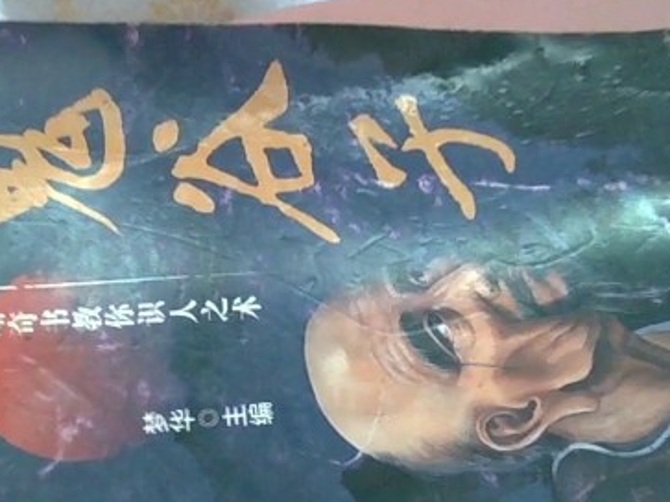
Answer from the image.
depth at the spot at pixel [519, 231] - 5.7 in
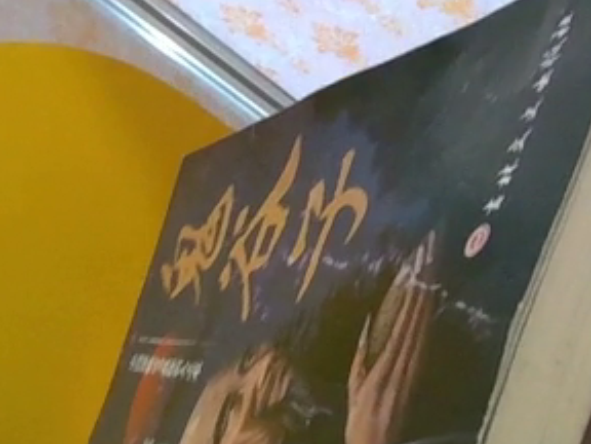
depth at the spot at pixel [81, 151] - 12.0 in
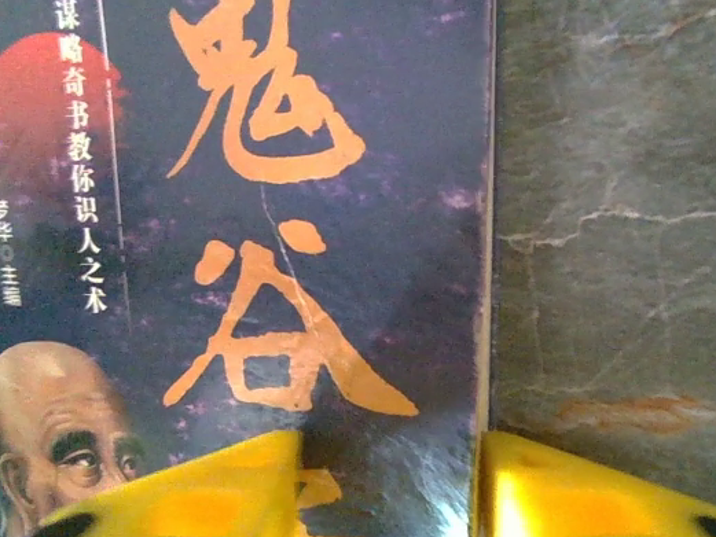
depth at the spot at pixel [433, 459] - 3.4 in
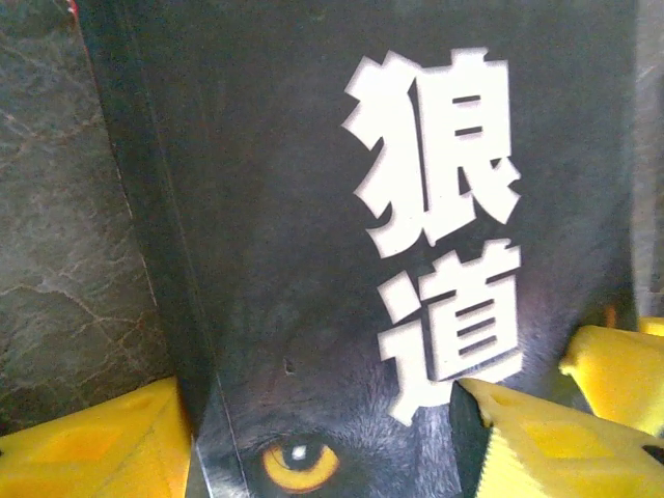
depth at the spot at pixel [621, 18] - 5.0 in
